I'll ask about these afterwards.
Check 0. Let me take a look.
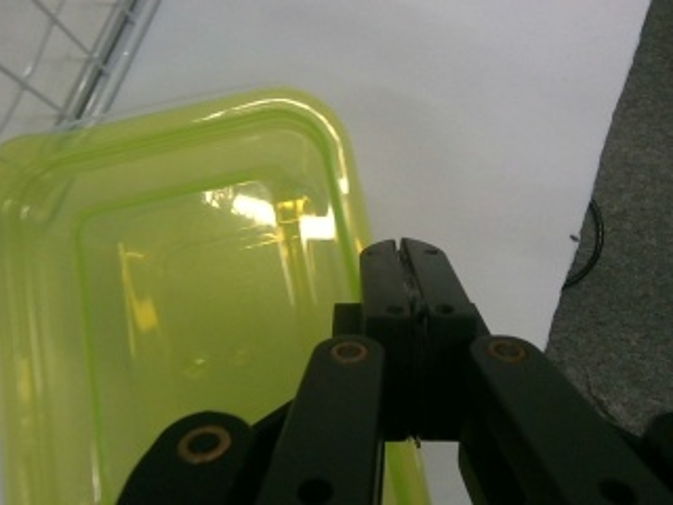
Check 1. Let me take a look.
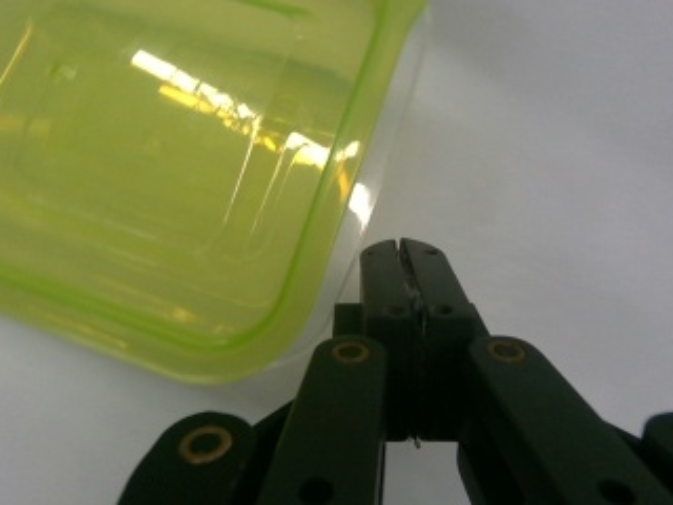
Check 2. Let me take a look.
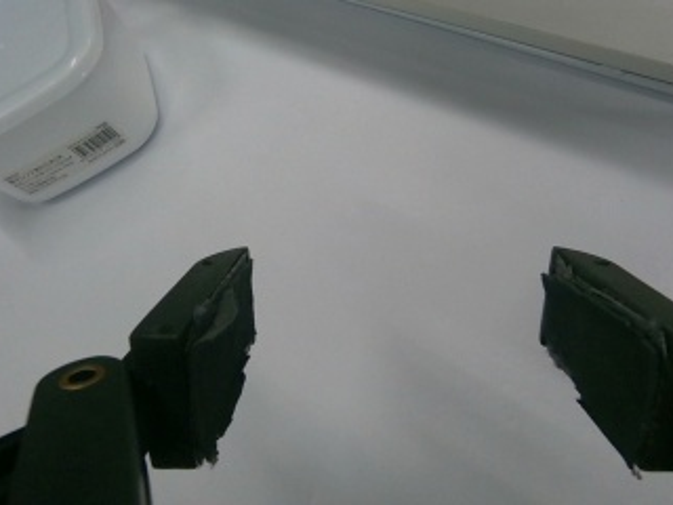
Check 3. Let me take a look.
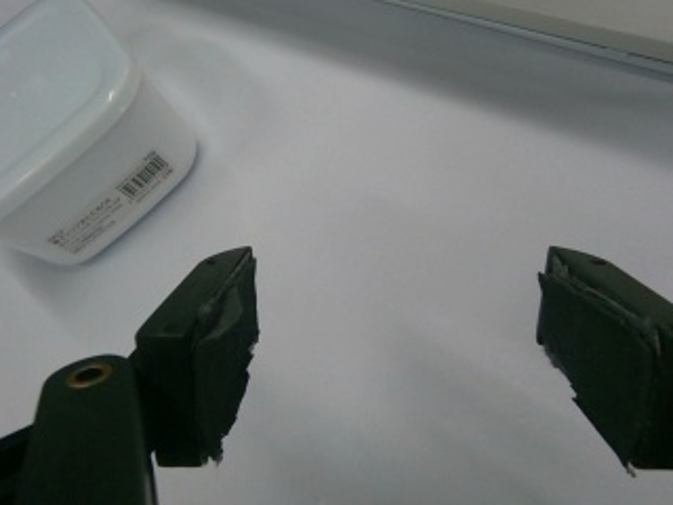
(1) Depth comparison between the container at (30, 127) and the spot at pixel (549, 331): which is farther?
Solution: the container at (30, 127)
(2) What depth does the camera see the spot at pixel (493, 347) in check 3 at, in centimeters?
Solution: 16.7 cm
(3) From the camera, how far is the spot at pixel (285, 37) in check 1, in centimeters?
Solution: 15.0 cm
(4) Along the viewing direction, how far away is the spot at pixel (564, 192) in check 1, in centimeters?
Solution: 14.1 cm
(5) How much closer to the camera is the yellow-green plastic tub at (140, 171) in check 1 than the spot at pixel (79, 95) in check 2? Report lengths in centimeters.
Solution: 8.9 cm
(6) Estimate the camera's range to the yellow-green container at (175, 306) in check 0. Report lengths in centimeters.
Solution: 17.8 cm
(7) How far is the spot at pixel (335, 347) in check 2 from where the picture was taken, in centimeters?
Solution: 19.2 cm
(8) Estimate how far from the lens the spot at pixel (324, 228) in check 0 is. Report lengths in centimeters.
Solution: 17.9 cm
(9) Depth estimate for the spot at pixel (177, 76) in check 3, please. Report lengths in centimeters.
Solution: 29.7 cm
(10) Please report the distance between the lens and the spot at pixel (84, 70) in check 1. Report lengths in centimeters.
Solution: 15.9 cm
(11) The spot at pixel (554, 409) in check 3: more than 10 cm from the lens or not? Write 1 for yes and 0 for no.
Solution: 1
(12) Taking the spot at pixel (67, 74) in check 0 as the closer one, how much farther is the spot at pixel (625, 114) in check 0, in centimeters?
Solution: 65.4 cm
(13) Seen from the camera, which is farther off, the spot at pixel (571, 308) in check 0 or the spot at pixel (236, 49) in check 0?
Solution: the spot at pixel (571, 308) in check 0
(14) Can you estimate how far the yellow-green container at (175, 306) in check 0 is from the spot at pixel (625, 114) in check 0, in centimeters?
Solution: 94.5 cm
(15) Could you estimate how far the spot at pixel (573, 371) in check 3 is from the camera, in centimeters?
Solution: 8.7 cm
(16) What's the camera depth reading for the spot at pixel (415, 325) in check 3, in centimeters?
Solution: 18.1 cm
